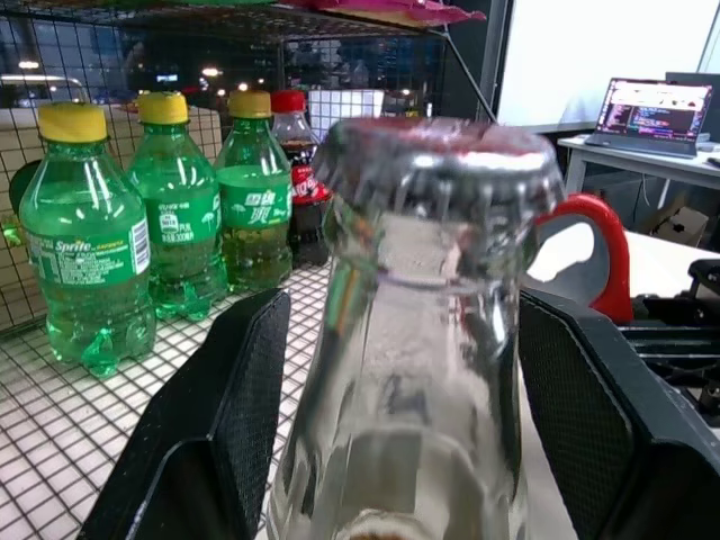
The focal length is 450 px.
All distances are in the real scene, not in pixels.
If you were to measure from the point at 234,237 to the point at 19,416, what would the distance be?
183 millimetres

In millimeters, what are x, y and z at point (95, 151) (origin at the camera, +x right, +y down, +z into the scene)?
(-148, -67, 244)

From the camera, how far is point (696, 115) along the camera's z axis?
4.384ft

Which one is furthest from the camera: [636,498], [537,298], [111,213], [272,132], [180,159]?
[272,132]

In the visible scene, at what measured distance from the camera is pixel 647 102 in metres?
1.425

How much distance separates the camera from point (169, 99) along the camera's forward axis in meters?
0.289

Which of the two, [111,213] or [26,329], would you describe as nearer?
[111,213]

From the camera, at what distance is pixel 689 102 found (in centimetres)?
135.4

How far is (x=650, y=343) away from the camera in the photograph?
0.181 m

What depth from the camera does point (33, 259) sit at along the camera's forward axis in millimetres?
250

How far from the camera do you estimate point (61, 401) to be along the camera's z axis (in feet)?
0.858

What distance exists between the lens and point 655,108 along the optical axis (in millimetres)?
1413

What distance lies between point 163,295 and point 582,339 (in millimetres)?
318

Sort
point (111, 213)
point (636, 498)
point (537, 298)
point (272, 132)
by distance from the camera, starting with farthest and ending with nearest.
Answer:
point (272, 132), point (111, 213), point (537, 298), point (636, 498)

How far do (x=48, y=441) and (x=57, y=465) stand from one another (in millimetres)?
20

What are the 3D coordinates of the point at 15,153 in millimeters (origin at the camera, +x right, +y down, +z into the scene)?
(-250, -85, 316)

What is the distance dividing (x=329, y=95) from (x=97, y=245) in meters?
0.506

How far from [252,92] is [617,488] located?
0.329 meters

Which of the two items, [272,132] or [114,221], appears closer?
[114,221]

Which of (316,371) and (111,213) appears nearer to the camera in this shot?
(316,371)

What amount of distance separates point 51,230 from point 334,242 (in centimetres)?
22.8

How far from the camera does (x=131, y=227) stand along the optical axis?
0.853 ft

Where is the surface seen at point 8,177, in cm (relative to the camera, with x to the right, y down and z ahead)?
(-25.6, -6.8, 31.7)
